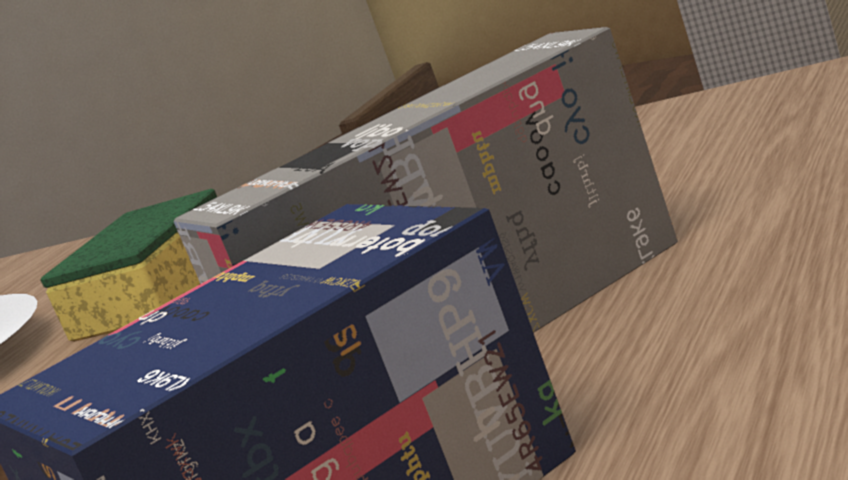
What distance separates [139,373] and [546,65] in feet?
0.67

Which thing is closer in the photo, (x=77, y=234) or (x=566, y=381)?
(x=566, y=381)

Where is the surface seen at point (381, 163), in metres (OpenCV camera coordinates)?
(-0.014, -0.025, 0.441)

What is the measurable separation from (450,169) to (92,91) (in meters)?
3.82

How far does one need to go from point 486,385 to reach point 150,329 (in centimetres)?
9.2

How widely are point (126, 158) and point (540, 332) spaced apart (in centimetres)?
384.4

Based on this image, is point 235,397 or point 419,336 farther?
point 419,336

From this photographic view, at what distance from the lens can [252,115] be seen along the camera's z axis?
4.51 meters

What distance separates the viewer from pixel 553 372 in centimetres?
44.2

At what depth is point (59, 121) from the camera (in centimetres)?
403.8

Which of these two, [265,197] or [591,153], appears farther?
[591,153]

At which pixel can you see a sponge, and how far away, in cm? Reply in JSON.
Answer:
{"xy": [124, 270], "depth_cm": 65.6}

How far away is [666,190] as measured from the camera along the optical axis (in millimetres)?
576

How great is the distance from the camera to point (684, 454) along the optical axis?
14.27 inches

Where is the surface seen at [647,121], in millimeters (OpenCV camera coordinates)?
(114, -61, 690)

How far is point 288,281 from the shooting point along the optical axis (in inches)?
14.29

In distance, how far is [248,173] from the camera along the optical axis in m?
4.50

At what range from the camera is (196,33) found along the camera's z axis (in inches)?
172.19
